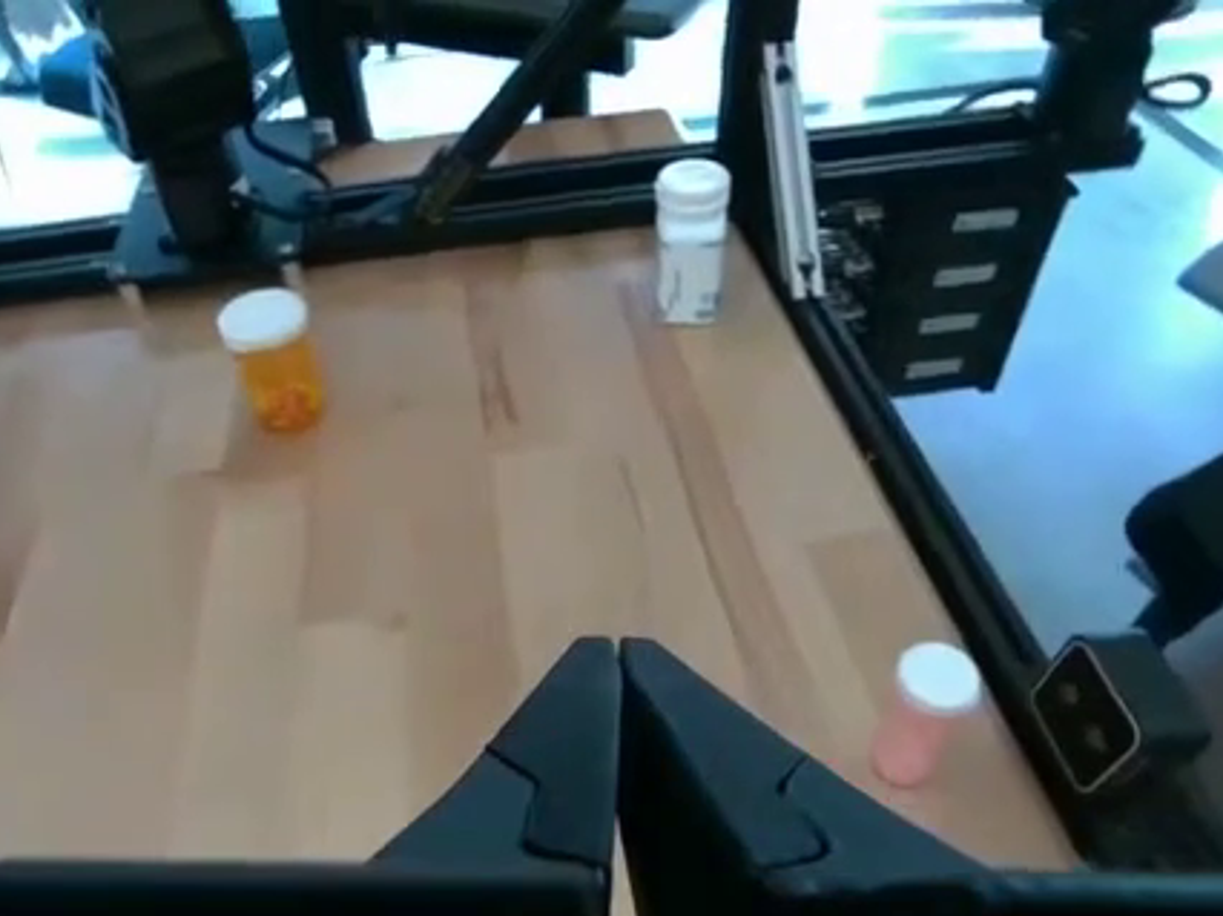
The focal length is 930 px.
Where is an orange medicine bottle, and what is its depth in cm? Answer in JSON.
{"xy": [265, 328], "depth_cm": 46.9}
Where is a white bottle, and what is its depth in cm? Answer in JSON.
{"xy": [690, 182], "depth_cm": 51.1}
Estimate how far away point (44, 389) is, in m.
0.557
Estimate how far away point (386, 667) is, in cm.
40.5
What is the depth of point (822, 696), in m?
0.382
